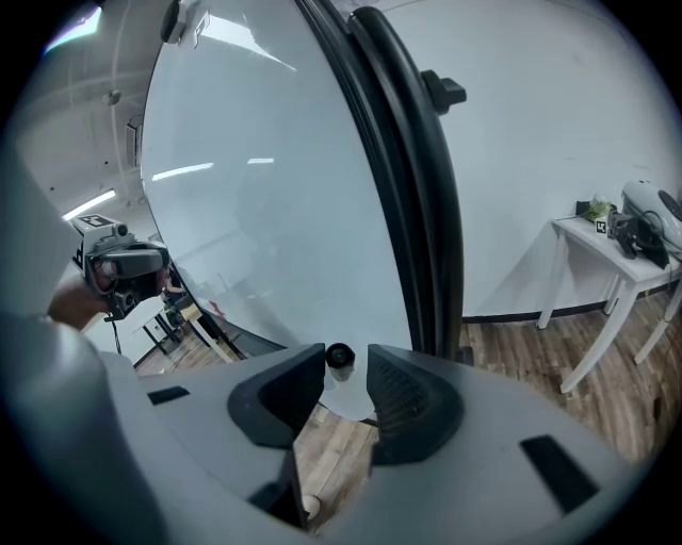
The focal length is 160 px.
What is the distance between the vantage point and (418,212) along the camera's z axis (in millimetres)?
81

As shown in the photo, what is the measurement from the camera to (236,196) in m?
0.15

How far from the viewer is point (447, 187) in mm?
64

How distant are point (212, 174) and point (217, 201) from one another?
3.7 centimetres

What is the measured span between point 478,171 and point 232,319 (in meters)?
1.23

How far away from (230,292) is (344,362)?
321 mm

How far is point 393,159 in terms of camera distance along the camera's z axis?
2.95 inches

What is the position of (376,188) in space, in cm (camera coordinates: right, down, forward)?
(2.1, -5.0, 9.4)

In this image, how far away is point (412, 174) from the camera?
0.229 feet

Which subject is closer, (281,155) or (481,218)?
(281,155)

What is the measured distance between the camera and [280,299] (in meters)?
0.21

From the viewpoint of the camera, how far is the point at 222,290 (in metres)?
0.34

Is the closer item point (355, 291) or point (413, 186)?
point (413, 186)

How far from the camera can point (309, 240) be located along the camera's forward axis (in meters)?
0.14

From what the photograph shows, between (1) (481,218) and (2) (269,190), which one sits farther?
(1) (481,218)

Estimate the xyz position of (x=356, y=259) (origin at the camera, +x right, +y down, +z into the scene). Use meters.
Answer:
(0.010, -0.008, 0.127)

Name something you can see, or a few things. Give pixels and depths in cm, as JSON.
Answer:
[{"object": "marker", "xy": [341, 354], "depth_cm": 10.7}]

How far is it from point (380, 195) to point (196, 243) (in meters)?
0.40
